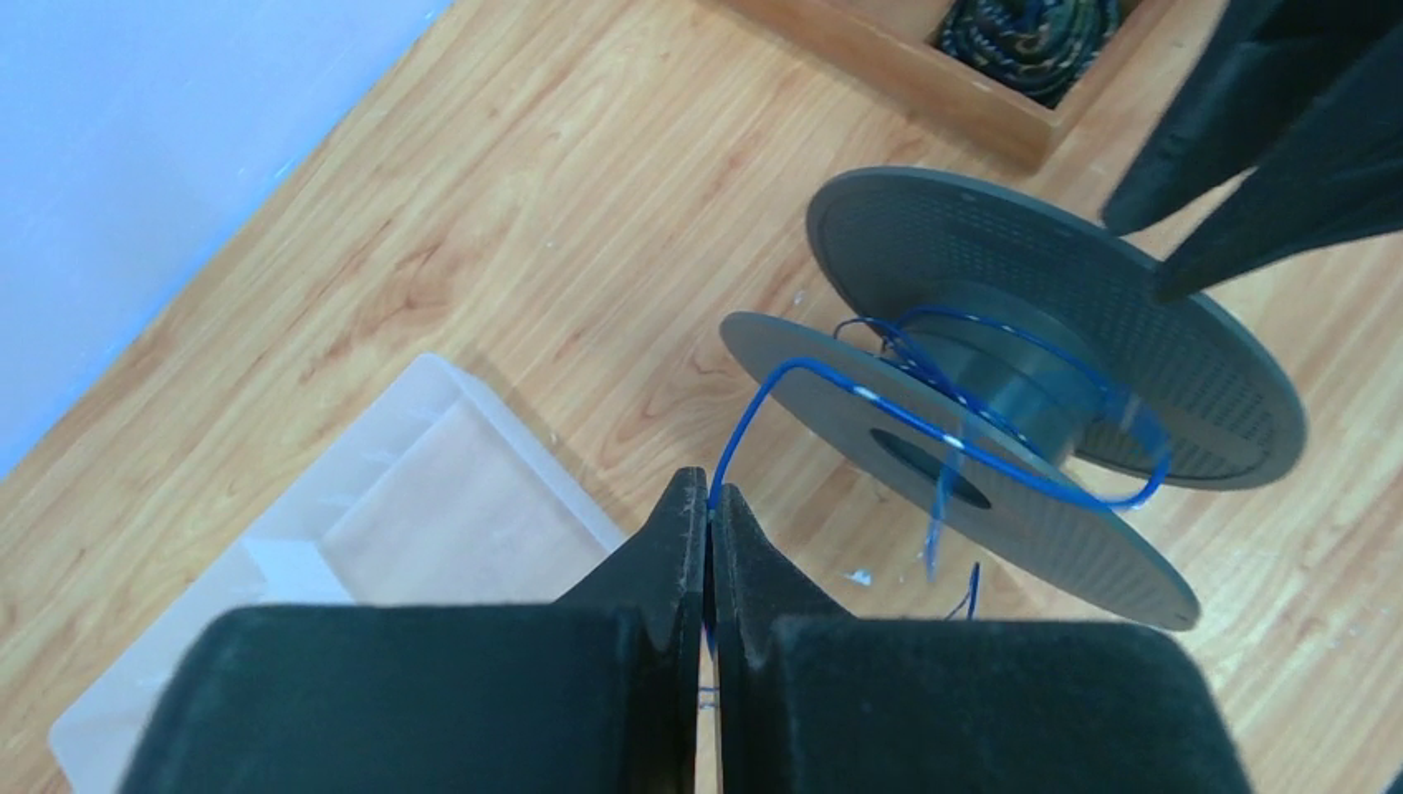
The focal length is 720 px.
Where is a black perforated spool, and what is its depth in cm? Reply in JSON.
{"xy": [919, 230], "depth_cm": 24.5}
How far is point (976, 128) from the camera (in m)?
0.405
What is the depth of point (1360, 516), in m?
0.335
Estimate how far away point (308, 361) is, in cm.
46.9
